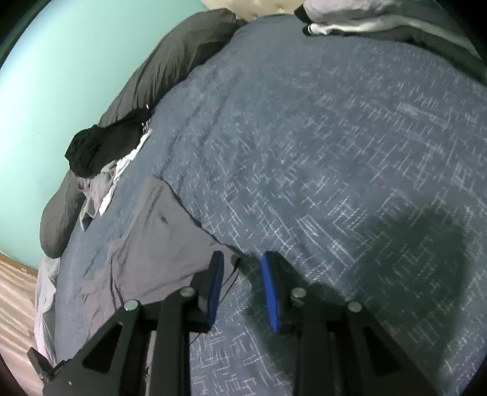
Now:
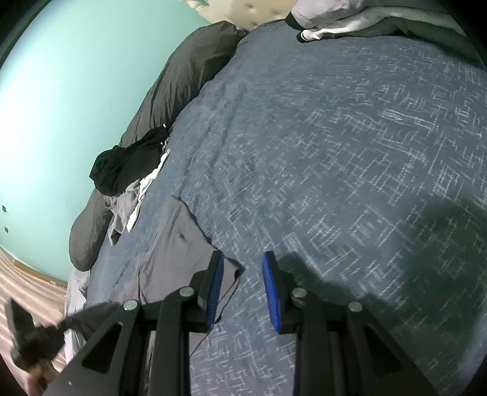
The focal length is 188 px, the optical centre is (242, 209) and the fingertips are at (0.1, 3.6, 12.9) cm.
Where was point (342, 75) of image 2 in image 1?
[354, 67]
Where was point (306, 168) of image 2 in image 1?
[319, 148]
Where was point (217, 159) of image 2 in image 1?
[208, 137]
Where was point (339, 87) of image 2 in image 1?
[352, 77]
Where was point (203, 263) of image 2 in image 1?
[191, 250]
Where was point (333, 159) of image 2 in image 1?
[350, 141]
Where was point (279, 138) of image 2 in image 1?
[285, 118]
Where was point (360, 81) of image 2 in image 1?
[374, 75]
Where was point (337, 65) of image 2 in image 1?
[348, 58]
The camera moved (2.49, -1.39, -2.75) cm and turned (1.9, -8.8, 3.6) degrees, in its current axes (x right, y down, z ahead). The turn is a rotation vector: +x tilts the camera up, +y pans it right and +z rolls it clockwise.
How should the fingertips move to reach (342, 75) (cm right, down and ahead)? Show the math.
In image 1: (354, 67)
Lens distortion: too large to triangulate
Depth by eye ≈ 15.8 cm
Right of the camera ≈ 12.0 cm
Down from the camera ≈ -16.2 cm
Offset = (right, down, depth) − fingertips = (12.0, -16.2, 15.8) − (0.1, 3.6, 12.9) = (11.9, -19.8, 2.9) cm
If I closed now, would that point be between the fingertips? no
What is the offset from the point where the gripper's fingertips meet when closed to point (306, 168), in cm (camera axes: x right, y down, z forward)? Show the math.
In image 1: (319, 148)
Lens distortion: too large to triangulate
Depth by eye ≈ 15.8 cm
Right of the camera ≈ 5.7 cm
Down from the camera ≈ -3.7 cm
Offset = (right, down, depth) − fingertips = (5.7, -3.7, 15.8) − (0.1, 3.6, 12.9) = (5.6, -7.3, 2.9) cm
If I closed now, would that point be between the fingertips? no
